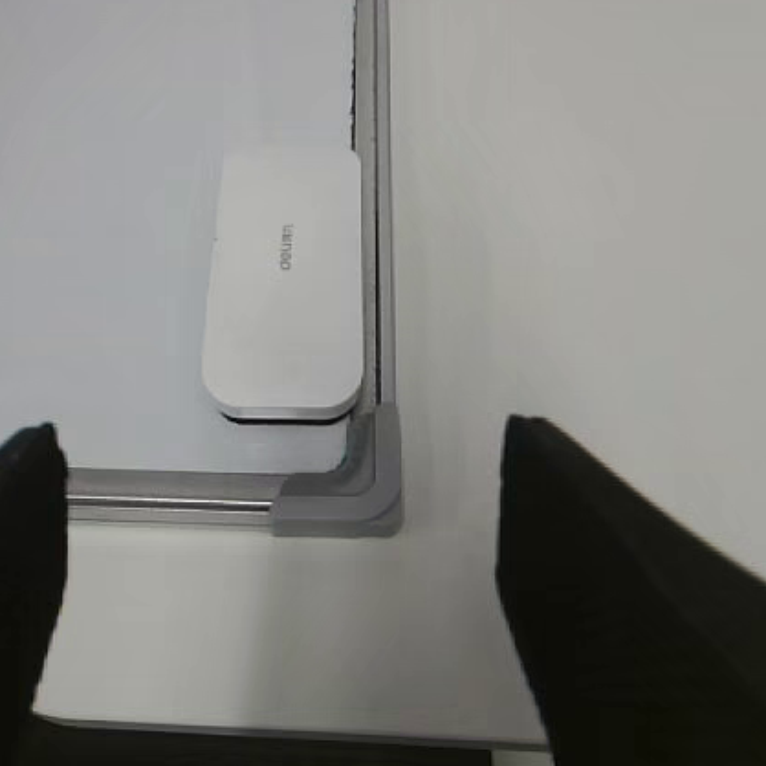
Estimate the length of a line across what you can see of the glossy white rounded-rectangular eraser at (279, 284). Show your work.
Real size ~ 6.7 cm
Endpoints: (209, 284), (361, 284)
Size in pixels = 361 - 209 = 152 px
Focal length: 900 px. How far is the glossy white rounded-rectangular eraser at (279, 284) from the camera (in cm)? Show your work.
Depth = focal length * real size / size in pixels = 900 * 6.7 / 152 = 39.7 cm
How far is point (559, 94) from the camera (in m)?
0.460
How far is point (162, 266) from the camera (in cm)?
40.6
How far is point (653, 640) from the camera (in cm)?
7.6
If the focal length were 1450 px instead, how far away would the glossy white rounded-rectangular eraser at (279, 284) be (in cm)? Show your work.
Depth = focal length * real size / size in pixels = 1450 * 6.7 / 152 = 63.9 cm
